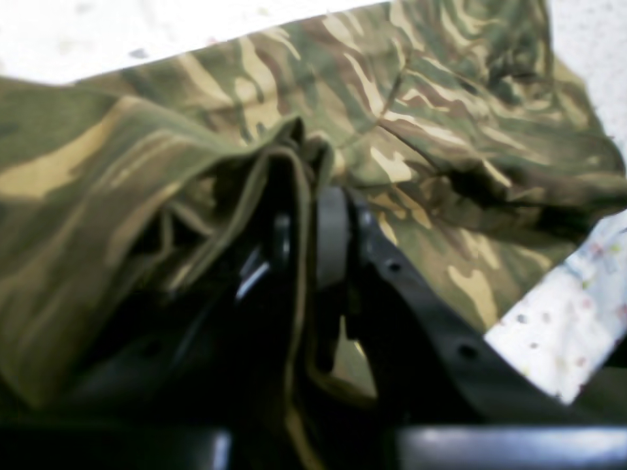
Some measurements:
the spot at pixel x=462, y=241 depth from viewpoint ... 22 centimetres
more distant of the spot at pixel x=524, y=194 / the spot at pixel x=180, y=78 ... the spot at pixel x=524, y=194
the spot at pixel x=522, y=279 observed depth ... 24 centimetres
